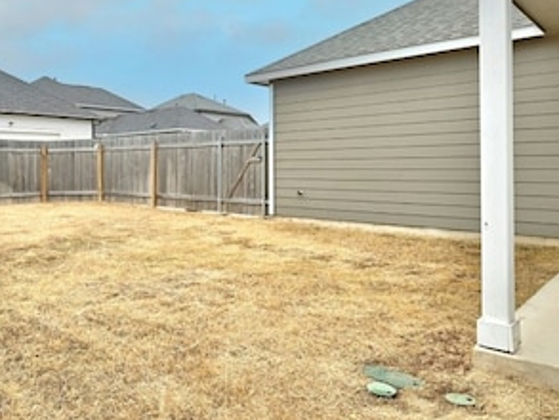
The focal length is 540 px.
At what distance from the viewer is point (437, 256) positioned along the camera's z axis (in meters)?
6.06

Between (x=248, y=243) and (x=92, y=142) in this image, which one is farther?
(x=92, y=142)

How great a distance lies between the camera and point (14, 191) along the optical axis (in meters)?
12.2

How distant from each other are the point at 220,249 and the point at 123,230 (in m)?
2.20

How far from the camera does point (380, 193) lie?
26.8 feet

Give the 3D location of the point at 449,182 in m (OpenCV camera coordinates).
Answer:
(2.24, -0.40, 7.52)

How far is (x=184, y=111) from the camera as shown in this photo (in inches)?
948

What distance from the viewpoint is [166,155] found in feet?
36.7

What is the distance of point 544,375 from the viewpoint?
2.66 meters

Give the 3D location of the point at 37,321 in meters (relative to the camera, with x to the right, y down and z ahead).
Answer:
(-1.57, 0.71, 3.39)

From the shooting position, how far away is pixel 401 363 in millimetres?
2882

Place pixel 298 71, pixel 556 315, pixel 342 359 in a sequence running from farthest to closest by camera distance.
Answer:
pixel 298 71
pixel 556 315
pixel 342 359

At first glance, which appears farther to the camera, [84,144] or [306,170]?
[84,144]

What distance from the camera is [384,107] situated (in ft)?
26.2

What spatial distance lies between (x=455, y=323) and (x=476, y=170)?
13.5 feet

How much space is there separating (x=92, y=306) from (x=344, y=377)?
197 centimetres

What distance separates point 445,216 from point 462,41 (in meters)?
2.31

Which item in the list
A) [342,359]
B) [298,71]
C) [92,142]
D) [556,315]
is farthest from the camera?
[92,142]

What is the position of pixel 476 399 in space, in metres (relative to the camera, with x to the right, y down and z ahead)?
(0.82, 0.80, 2.48)

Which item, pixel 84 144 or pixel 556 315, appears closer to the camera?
pixel 556 315

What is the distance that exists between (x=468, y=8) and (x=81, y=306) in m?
6.71

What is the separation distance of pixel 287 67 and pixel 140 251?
165 inches

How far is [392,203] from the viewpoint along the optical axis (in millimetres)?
8064
